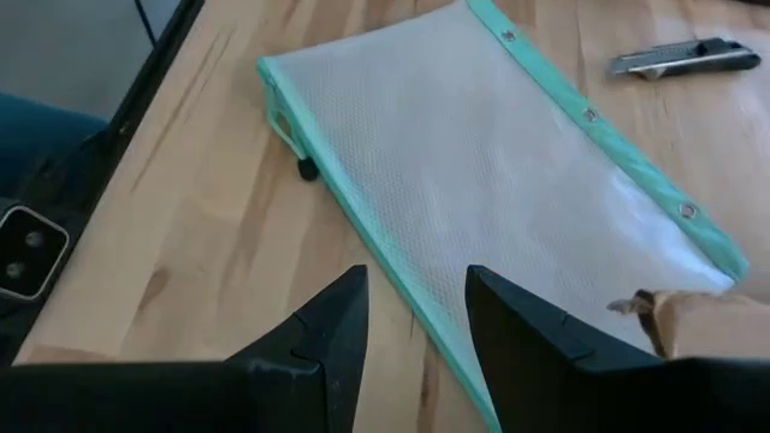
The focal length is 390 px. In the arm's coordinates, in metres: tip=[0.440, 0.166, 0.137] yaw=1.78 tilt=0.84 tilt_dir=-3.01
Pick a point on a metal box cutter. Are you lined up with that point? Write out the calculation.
Metal box cutter: pixel (715, 54)
Going straight down, the gripper lands at: (381, 355)
Error right in the image ≈ 0.320 m
Error up in the image ≈ 0.276 m
Image right, in the arm's axes = (cos(yaw), sin(yaw)) = (cos(1.78), sin(1.78)) = (-0.208, 0.978)
Image up, in the arm's axes = (-sin(yaw), cos(yaw)) = (-0.978, -0.208)
Move = error right × image right + error up × image up = 0.320 × (-0.208, 0.978) + 0.276 × (-0.978, -0.208) = (-0.336, 0.256) m
Target = tip + move = (0.440, 0.166) + (-0.336, 0.256) = (0.104, 0.422) m
Distance to move = √((-0.336)² + 0.256²) = 0.422 m
Lined up (within 0.02 m)? 0.422 ≥ 0.02, so no
